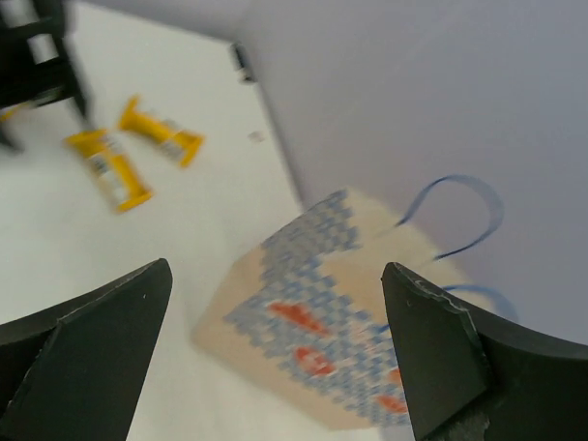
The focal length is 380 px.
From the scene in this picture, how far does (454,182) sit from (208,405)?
465 mm

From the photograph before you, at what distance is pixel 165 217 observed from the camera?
0.604 m

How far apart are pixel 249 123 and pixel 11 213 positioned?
0.478 m

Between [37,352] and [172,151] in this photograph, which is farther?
[172,151]

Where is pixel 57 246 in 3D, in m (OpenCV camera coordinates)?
(-0.311, 0.034, 0.492)

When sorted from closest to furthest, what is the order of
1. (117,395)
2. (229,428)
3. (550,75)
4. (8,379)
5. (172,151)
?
1. (8,379)
2. (117,395)
3. (550,75)
4. (229,428)
5. (172,151)

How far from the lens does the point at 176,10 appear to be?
82.5cm

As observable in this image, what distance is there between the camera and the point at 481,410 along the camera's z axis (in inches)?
2.90

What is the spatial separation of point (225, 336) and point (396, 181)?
0.357 meters

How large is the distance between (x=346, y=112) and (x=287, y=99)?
0.174 m

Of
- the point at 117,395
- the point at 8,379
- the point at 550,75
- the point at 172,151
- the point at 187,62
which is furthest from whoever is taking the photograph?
the point at 187,62

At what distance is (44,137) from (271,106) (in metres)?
0.455

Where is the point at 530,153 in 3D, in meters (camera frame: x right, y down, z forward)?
(0.294, -0.084, 0.470)

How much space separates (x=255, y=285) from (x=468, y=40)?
1.466 feet

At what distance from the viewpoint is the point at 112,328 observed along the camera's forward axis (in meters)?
0.101

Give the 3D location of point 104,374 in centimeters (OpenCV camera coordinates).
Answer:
(-4.9, 4.0, 9.7)

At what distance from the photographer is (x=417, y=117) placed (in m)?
0.585

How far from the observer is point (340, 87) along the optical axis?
0.698 metres

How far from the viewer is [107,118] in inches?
24.60

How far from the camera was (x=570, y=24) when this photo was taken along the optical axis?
17.34 inches

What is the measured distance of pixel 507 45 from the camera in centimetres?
48.8

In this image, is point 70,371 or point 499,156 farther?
point 499,156

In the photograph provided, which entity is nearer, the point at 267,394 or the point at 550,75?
the point at 550,75
